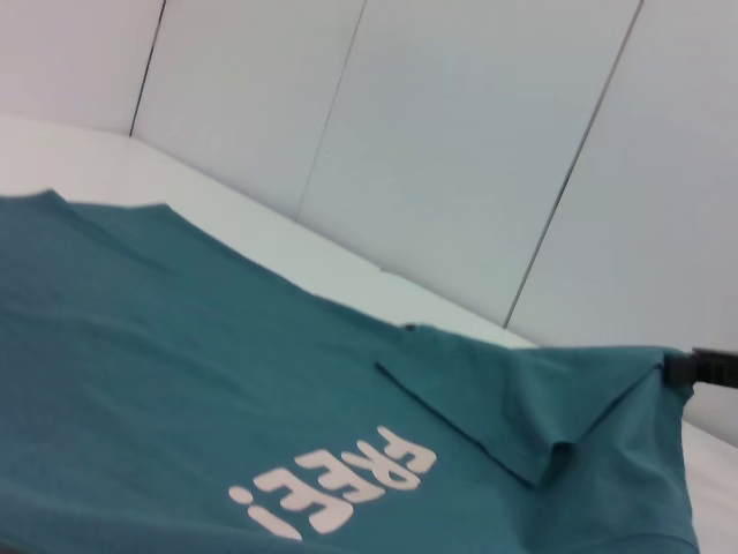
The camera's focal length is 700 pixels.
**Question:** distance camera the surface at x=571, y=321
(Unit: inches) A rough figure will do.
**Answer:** 36 in

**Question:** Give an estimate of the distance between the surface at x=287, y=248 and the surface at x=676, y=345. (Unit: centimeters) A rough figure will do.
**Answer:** 50 cm

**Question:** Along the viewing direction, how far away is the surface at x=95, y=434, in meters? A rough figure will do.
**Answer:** 0.37 m

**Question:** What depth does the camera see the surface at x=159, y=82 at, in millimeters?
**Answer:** 1267 mm

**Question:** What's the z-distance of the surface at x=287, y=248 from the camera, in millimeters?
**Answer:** 942 mm

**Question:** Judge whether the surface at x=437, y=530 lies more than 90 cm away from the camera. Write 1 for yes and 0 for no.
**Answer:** 0

